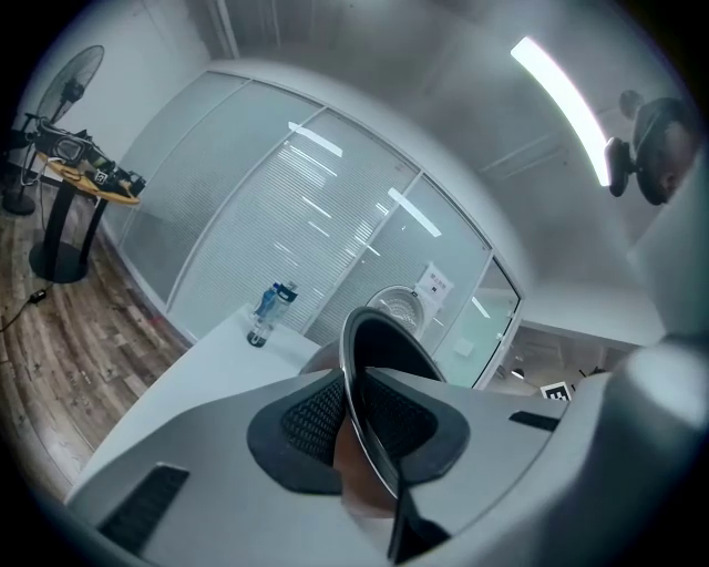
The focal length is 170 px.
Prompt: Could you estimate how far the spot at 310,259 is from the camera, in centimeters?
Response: About 118.5 cm

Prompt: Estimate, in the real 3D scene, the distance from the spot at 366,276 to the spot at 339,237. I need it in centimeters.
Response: About 35.4 cm

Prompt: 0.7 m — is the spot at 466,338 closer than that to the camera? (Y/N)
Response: N

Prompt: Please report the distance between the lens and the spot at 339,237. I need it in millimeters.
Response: About 1212 mm

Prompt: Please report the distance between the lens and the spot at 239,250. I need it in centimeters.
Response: About 108.9 cm

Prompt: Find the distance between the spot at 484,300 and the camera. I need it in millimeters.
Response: About 1571 mm

